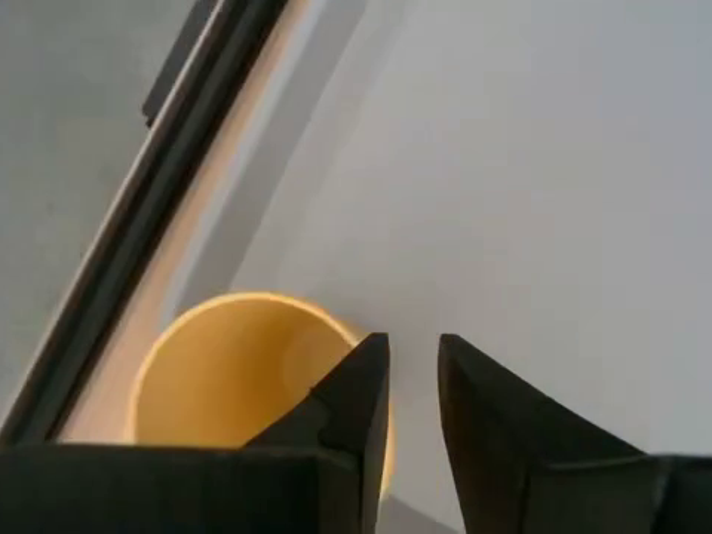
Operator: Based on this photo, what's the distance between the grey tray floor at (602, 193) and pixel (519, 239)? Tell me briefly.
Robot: Around 0.044 meters, point to point.
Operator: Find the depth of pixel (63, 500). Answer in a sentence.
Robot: It's about 0.036 meters away.
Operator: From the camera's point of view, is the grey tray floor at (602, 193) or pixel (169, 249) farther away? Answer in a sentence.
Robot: Pixel (169, 249) is farther.
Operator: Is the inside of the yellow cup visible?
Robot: Yes, you can see into the cup through its open top.
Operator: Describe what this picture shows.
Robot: A black two-fingered gripper is positioned over a yellow cup that sits near the edge of a plain light grey surface.
